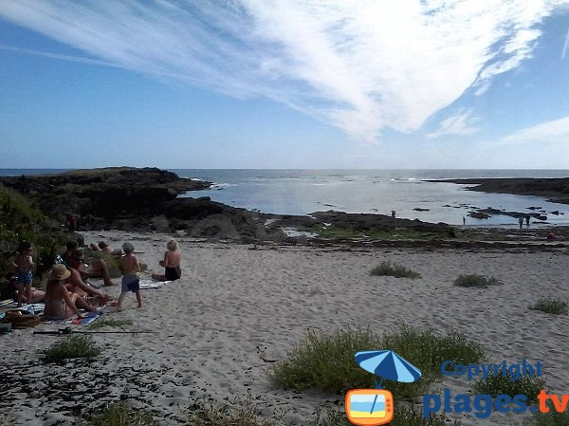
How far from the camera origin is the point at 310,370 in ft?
16.8

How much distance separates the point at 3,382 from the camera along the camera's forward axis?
5.18 m

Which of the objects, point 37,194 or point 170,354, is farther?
point 37,194

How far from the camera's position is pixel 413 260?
54.9ft

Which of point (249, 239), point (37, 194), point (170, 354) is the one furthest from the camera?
point (37, 194)

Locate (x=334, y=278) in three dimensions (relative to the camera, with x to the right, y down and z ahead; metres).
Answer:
(1.39, 1.82, 12.62)

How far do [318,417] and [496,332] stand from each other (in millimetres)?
4622

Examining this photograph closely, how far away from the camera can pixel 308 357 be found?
540cm

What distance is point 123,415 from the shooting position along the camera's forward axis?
4051 mm

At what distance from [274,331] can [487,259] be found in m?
12.2

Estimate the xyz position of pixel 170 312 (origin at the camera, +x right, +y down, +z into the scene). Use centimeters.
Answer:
(-217, 189, 862)

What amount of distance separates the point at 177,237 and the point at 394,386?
18855 mm

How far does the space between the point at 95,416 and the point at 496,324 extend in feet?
21.8

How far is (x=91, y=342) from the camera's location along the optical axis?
6371 mm

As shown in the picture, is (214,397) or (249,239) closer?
(214,397)

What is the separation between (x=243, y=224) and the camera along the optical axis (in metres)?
26.5

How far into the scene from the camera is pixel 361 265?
15.3m

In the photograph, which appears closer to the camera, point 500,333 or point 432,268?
point 500,333

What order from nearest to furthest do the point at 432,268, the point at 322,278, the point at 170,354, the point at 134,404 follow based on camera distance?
the point at 134,404 → the point at 170,354 → the point at 322,278 → the point at 432,268

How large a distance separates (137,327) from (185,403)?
318 cm

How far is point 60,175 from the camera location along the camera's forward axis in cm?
5400

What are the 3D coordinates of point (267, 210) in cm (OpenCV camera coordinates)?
(-161, -28, 4400)

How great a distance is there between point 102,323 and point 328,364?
433 cm
